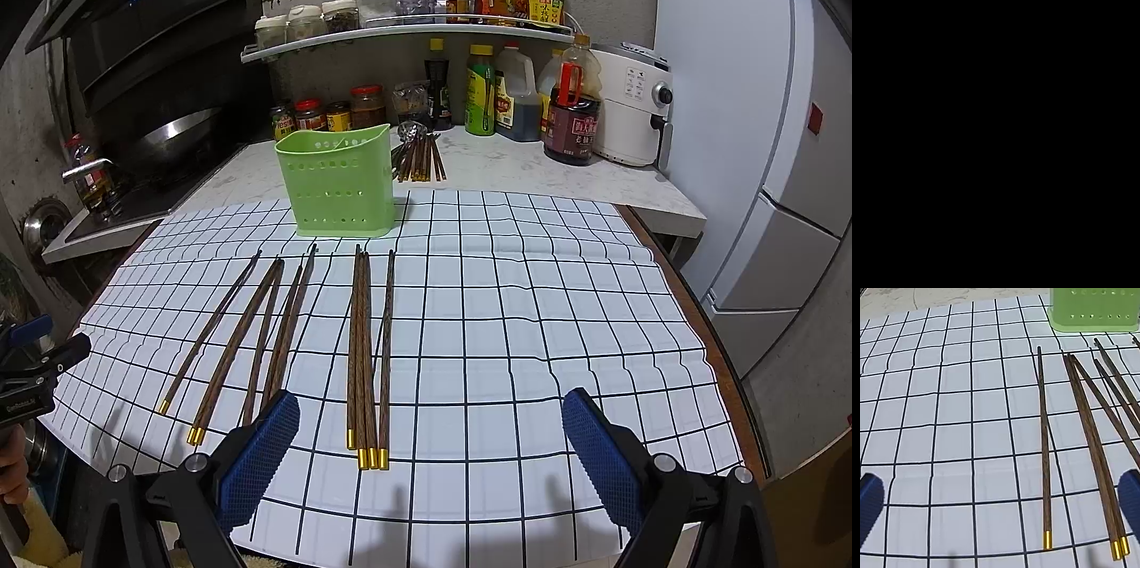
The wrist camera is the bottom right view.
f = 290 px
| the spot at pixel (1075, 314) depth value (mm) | 381 |
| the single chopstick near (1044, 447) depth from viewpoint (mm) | 283 |
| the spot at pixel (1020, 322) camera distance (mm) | 425 |
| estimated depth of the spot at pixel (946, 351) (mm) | 384 |
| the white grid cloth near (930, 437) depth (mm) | 300 |
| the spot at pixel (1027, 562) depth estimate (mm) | 218 |
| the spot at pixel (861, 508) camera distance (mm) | 92 |
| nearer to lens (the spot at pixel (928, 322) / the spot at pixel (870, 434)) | spot at pixel (870, 434) |
